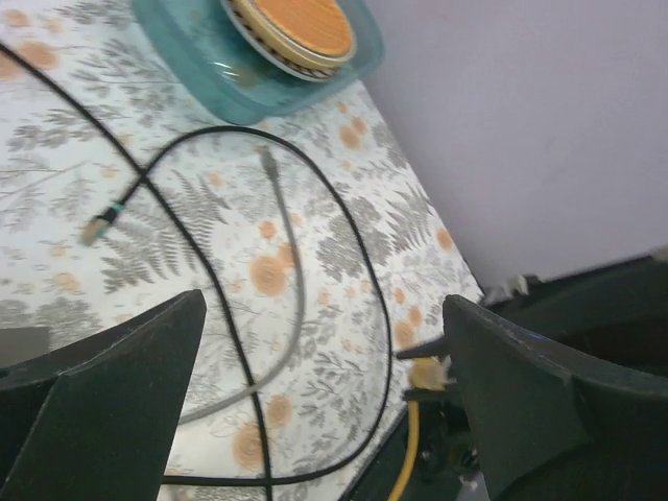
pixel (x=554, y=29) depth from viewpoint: 55 centimetres
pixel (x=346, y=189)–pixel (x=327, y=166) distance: 4 centimetres
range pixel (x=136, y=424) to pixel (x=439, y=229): 66 centimetres
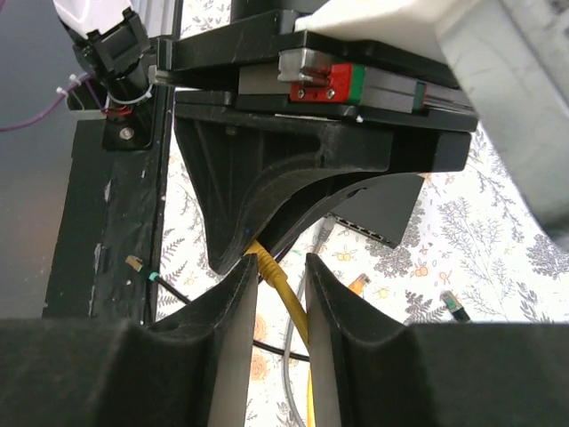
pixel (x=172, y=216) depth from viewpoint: 45 centimetres
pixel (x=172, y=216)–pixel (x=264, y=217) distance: 35 centimetres
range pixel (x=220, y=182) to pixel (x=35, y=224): 43 centimetres
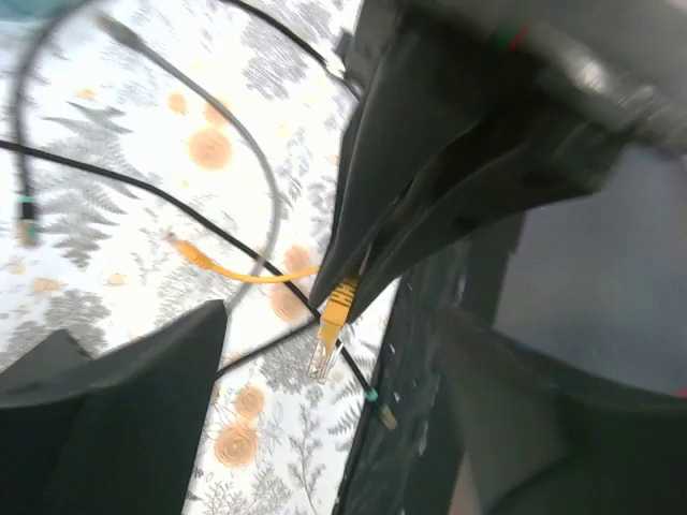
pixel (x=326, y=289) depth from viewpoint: 16 centimetres
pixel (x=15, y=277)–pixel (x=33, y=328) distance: 5 centimetres
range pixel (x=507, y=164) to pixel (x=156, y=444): 10 centimetres
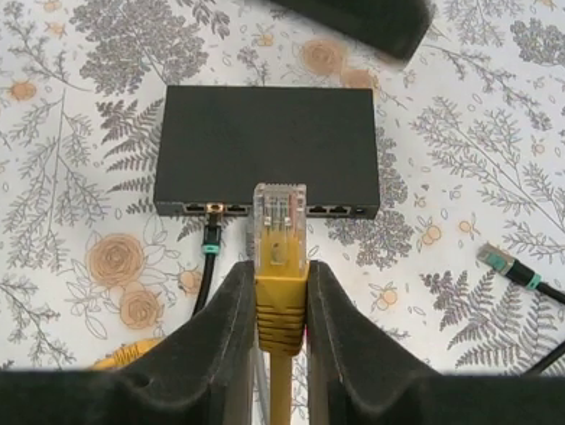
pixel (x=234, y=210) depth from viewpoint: 41 centimetres
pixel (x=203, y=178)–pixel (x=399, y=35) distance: 30 centimetres
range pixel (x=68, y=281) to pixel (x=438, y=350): 26 centimetres
